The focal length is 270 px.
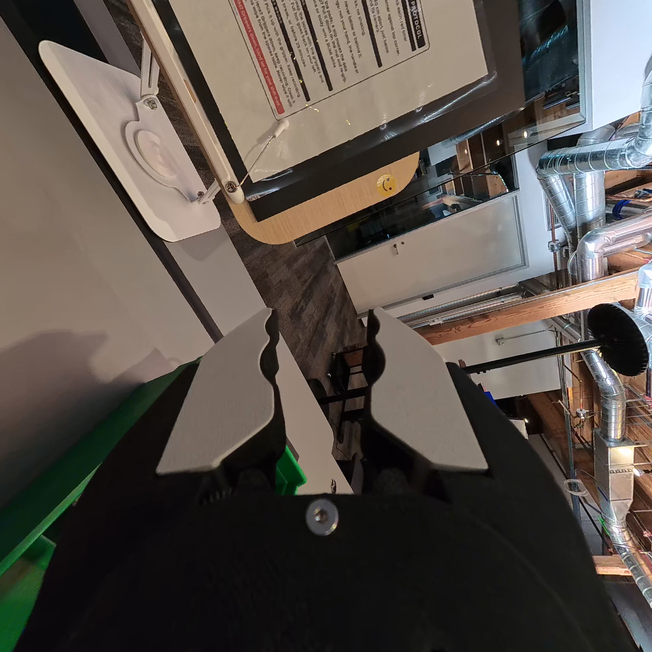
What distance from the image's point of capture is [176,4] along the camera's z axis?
25.1 cm

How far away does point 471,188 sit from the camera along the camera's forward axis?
3.391 m

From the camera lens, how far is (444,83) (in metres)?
0.298

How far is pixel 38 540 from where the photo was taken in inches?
7.63

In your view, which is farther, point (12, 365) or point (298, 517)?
point (12, 365)

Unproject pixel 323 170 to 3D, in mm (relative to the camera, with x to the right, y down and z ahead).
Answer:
(-3, -182, 320)

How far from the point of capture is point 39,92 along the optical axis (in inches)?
10.87

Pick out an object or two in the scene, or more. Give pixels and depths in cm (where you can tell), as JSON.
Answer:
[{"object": "white stand", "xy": [116, 141], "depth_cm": 33.9}, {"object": "white table", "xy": [70, 247], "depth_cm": 26.4}, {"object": "green bin", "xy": [70, 459]}]

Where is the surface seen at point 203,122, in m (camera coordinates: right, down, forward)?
(-0.122, -0.202, 0.272)

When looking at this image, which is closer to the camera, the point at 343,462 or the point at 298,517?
the point at 298,517

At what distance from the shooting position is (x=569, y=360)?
407.8 centimetres

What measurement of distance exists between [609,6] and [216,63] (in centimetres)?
281.6

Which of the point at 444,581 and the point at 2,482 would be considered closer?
the point at 444,581

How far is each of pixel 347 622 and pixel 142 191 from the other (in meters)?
0.453

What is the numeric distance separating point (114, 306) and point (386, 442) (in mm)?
327

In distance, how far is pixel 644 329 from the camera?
2.335 m

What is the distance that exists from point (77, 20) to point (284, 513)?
0.583 meters

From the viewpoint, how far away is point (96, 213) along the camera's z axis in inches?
11.63
